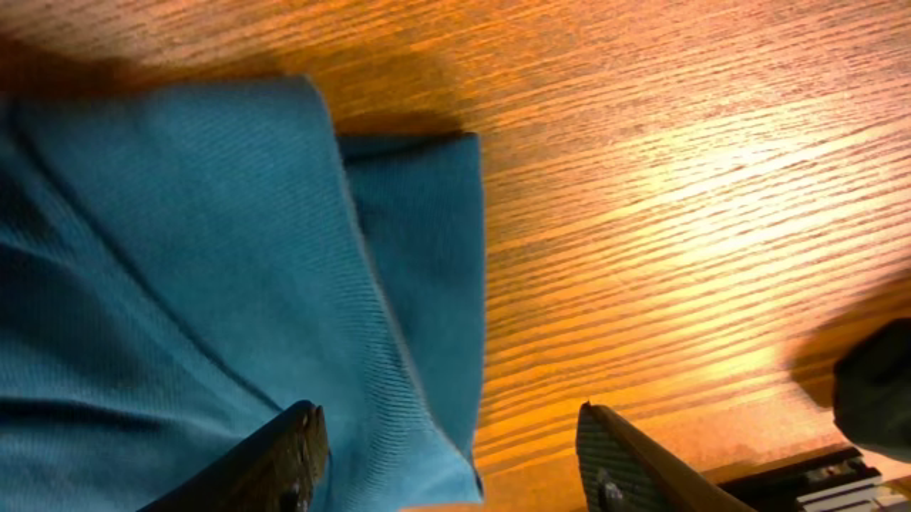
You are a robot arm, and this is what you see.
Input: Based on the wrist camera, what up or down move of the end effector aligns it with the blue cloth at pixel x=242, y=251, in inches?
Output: Up 0.3 inches
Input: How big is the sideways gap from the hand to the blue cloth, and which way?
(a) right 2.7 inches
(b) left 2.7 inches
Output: b
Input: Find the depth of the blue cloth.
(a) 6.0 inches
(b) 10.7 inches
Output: a
